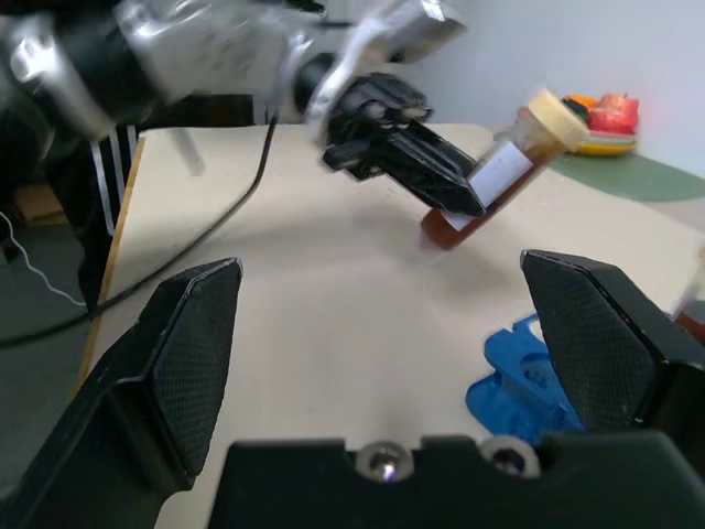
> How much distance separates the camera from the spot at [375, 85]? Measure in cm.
25.9
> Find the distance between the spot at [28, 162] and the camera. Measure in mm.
240
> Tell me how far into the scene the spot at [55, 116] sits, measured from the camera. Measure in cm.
23.6
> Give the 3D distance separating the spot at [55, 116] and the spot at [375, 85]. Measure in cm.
17.8
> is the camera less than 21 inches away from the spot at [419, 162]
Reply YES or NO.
YES
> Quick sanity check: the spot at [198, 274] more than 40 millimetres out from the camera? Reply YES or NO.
YES
